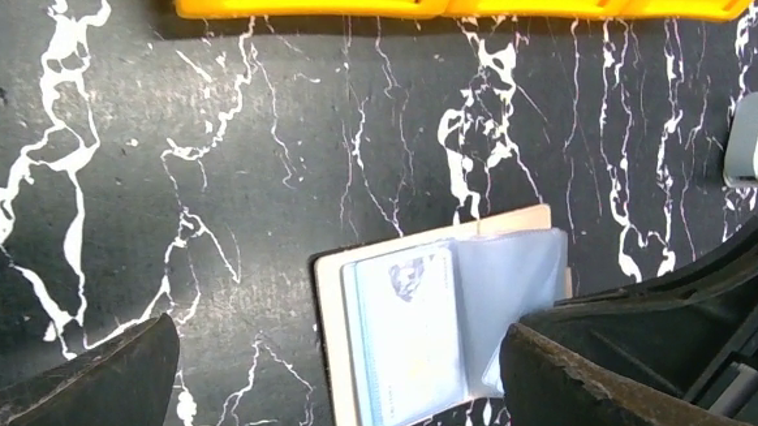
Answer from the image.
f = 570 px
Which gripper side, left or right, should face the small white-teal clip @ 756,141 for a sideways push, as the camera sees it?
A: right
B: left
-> A
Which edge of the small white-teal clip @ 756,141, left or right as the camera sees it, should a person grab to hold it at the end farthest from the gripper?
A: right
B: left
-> A
